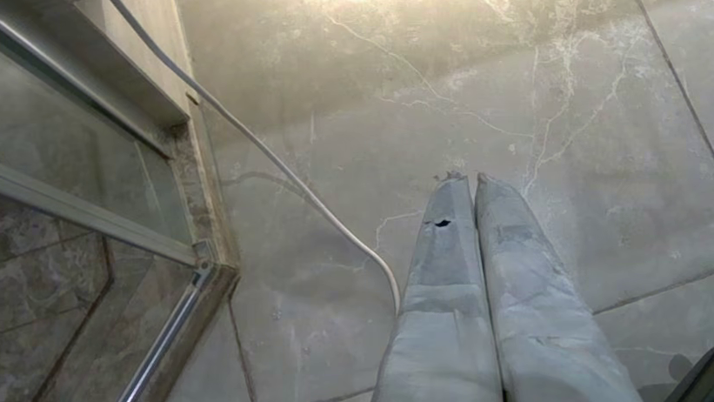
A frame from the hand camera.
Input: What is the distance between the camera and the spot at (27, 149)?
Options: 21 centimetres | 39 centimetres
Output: 39 centimetres
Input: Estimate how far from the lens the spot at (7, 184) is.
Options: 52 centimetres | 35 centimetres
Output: 35 centimetres
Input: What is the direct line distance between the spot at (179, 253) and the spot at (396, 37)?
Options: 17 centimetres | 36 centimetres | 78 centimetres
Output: 36 centimetres
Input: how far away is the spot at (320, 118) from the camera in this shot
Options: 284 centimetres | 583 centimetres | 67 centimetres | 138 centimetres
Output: 67 centimetres
